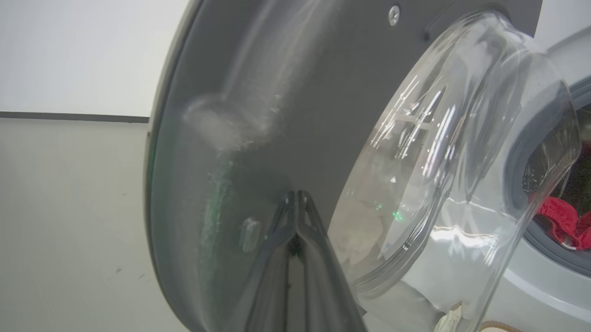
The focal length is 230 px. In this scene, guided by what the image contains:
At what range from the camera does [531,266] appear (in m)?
0.385

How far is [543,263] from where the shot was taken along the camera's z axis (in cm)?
37.1

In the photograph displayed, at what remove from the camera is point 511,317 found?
0.415m
